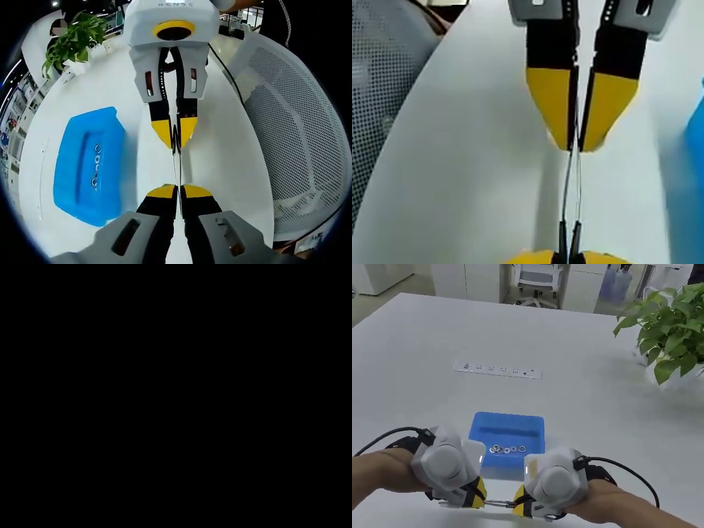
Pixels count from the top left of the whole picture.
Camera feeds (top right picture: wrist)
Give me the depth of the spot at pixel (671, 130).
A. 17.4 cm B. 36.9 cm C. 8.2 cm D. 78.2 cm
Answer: A. 17.4 cm
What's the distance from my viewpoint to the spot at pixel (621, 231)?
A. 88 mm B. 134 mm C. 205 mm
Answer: B. 134 mm
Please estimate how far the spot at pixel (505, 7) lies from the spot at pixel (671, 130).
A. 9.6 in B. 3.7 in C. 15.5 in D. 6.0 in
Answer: A. 9.6 in
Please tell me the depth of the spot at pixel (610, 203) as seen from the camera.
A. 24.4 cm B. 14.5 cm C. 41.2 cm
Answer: B. 14.5 cm
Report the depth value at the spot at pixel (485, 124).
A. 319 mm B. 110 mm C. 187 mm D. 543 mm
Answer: C. 187 mm
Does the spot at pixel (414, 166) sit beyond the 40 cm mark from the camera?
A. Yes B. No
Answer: B. No
